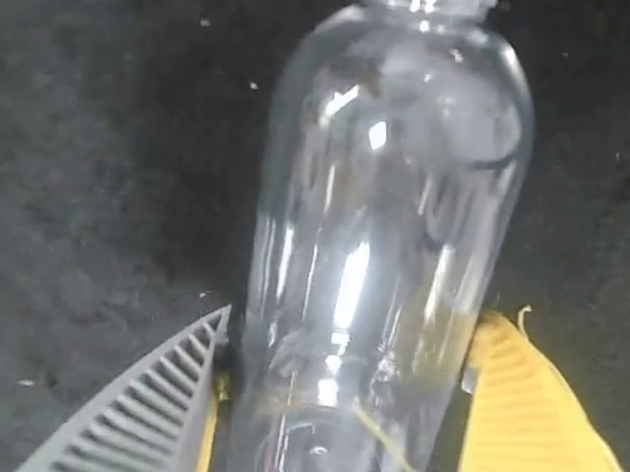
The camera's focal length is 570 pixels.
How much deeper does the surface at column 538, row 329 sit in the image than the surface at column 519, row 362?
~33 mm
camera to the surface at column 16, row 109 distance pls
~109 mm
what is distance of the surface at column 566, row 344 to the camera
~146 mm
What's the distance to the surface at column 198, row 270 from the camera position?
~127 mm
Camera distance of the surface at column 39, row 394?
~136 mm
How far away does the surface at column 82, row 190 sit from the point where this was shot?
~116 mm
